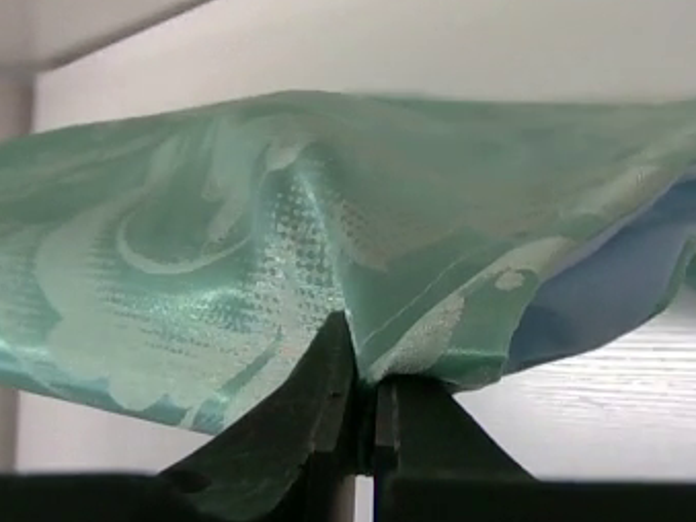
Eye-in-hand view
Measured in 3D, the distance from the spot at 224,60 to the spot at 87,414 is 367 millimeters.
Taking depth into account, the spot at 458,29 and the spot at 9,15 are 462 millimeters apart.
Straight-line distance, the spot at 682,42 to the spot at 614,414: 206 millimeters.
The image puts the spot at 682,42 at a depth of 421 millimeters.
